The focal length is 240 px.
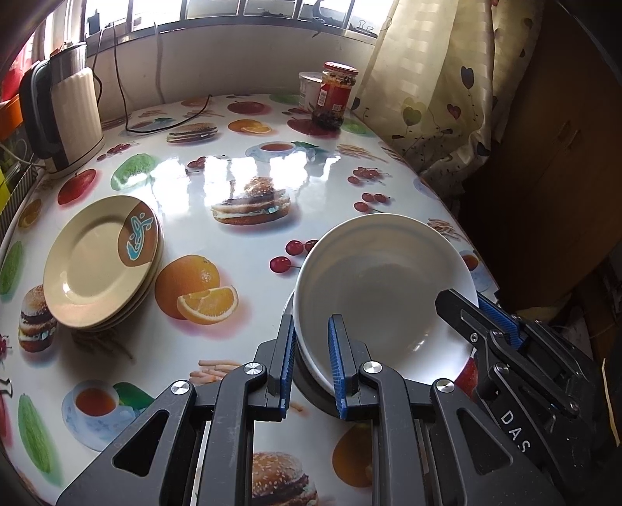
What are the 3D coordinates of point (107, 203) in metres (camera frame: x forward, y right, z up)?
(0.186, -0.221, 0.063)

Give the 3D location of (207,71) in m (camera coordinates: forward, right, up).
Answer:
(0.409, -0.250, 0.468)

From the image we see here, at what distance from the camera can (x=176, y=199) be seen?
248 millimetres

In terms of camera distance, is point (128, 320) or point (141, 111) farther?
point (141, 111)

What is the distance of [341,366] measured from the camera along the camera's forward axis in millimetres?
80

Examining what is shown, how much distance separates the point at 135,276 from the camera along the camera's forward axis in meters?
0.157

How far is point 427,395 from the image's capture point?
66mm

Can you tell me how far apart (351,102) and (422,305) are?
613 mm

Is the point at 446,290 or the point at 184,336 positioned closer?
the point at 446,290

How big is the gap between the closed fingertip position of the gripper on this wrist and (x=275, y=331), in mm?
72

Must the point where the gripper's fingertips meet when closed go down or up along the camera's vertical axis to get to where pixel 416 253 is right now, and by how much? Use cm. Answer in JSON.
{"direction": "up", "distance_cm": 4.0}

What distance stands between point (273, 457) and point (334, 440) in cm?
4.9

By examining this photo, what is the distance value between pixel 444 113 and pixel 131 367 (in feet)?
2.647

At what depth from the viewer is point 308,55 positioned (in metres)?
0.457

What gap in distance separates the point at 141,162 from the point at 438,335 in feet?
1.385

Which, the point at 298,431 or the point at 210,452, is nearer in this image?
the point at 210,452

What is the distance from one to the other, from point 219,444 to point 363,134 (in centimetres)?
52.2

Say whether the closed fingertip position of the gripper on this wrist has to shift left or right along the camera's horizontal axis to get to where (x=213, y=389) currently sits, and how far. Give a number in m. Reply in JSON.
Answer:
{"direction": "left", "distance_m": 0.034}

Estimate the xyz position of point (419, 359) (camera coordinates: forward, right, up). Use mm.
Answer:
(139, 73, -65)

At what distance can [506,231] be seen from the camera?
70.1 centimetres

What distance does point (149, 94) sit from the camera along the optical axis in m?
0.387

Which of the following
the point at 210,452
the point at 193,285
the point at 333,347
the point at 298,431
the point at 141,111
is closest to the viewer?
the point at 210,452

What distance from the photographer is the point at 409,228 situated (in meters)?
0.143

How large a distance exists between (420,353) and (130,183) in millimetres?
379

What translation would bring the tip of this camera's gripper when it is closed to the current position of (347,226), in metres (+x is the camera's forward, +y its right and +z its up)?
(0.006, 0.022, 0.055)

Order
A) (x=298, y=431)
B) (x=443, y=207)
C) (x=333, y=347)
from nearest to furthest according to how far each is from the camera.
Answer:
(x=333, y=347), (x=298, y=431), (x=443, y=207)

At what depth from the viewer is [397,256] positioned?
0.152 m
